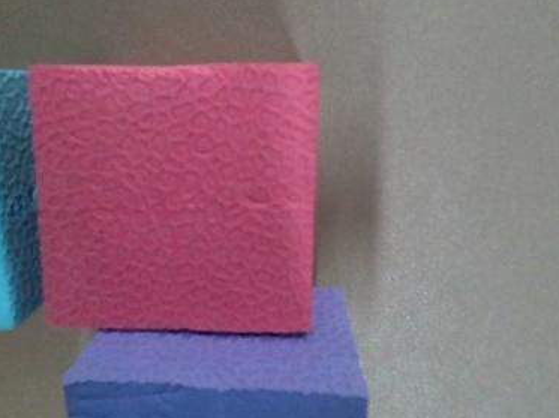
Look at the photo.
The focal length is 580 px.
[request] Ignore everything else; how wide is the pink block at pixel 176,170, in m?
[reply] Something like 0.055 m.
